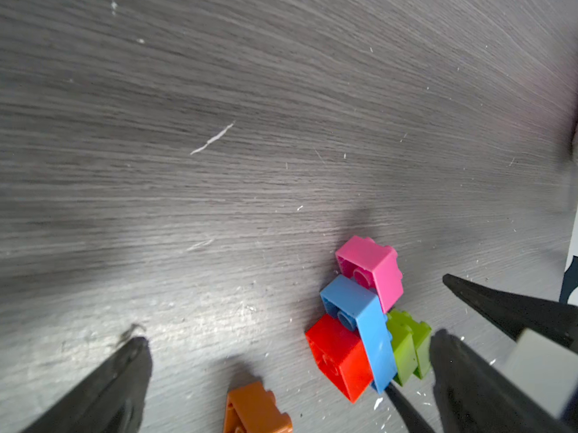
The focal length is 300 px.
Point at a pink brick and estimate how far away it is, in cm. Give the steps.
Position in the image: (371, 264)
Endpoints: (360, 284), (392, 247)
Span in pixels = √((392 - 360)² + (284 - 247)²) = 49 px
Actual span ≈ 2.7 cm
Distance = focal length · actual span / span in pixels = 300 · 2.7 / 49 = 16.5 cm
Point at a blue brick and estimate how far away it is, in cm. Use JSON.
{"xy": [364, 330], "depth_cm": 16.1}
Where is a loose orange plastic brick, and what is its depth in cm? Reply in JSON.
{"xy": [254, 421], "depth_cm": 14.0}
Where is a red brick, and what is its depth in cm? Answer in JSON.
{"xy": [337, 357], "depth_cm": 15.7}
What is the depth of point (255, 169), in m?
0.147
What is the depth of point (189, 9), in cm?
12.0
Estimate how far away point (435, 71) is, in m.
0.222
